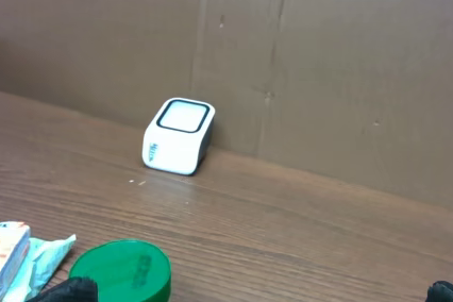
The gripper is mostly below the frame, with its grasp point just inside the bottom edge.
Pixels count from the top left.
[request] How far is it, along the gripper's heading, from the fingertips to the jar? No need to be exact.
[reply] 119 mm
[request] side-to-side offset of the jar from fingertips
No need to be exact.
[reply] 95 mm to the left
